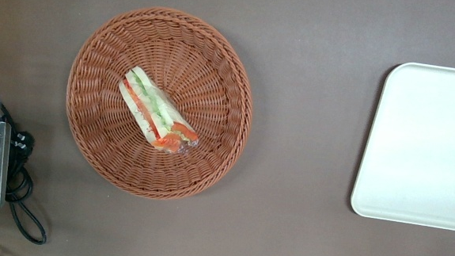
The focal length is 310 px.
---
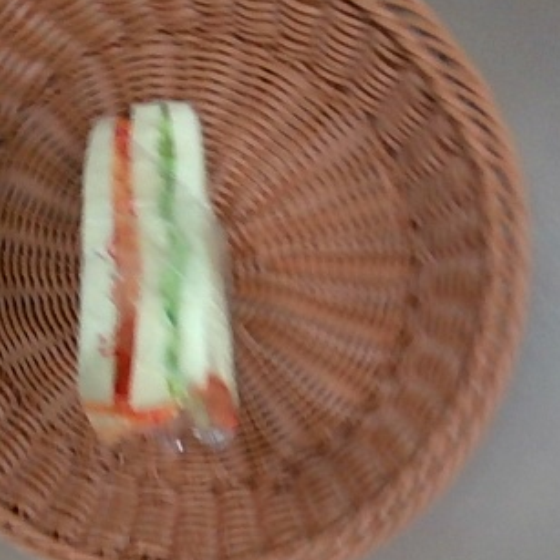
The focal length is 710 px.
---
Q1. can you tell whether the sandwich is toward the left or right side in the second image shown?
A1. left

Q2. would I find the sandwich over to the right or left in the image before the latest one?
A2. left

